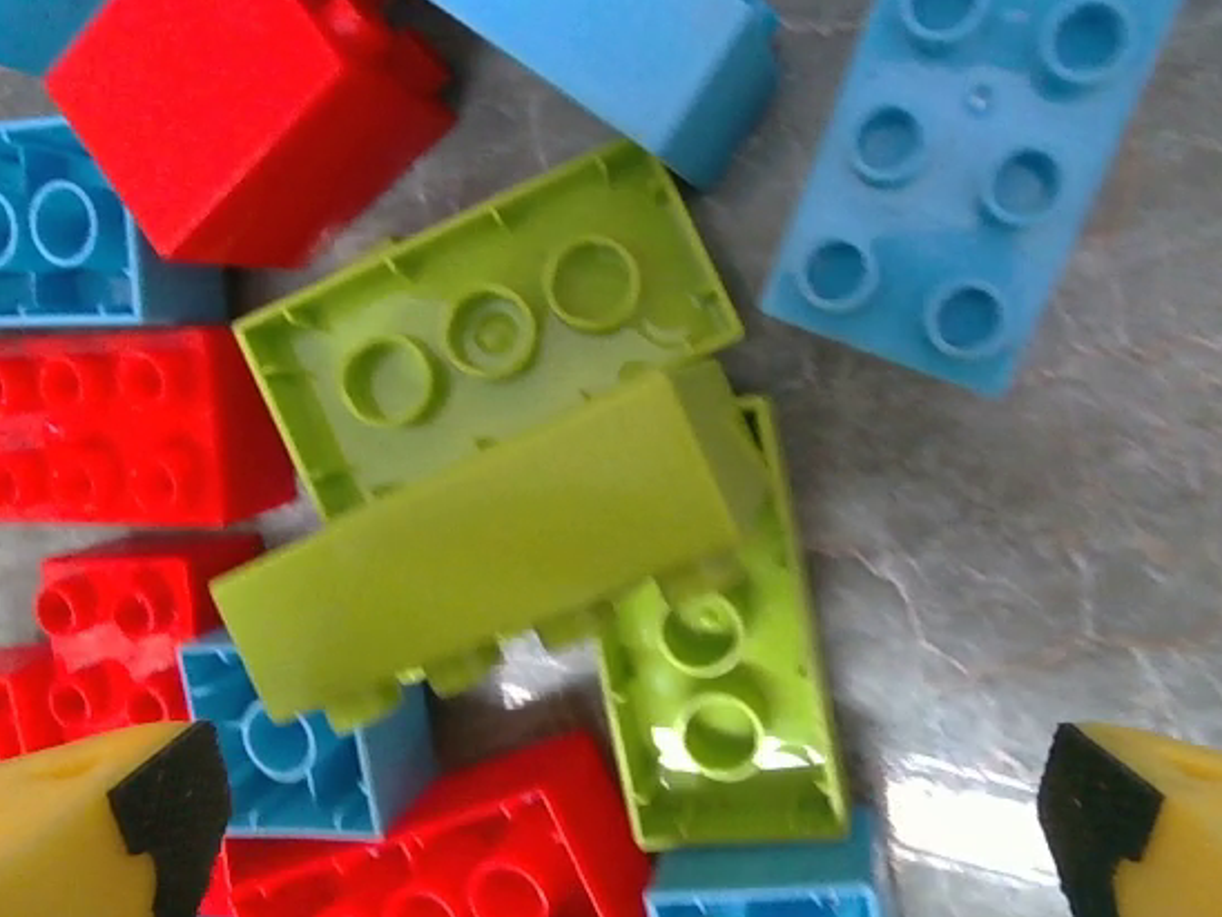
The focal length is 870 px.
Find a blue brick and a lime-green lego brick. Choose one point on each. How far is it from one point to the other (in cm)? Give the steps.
Blue brick: at (1017, 27), depth ≈ 9.8 cm
Lime-green lego brick: at (478, 329), depth ≈ 12.5 cm
Gap across the image ≈ 7.2 cm
Depth gap = 12.5 − 9.8 = 2.7 cm
Total distance = √(gap across the image² + depth gap²) = √(7.2² + 2.7²) = 7.7 cm
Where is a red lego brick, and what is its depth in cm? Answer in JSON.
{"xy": [241, 90], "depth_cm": 11.3}
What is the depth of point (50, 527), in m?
0.173
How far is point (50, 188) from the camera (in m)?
0.134
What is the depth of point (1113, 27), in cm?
9.5
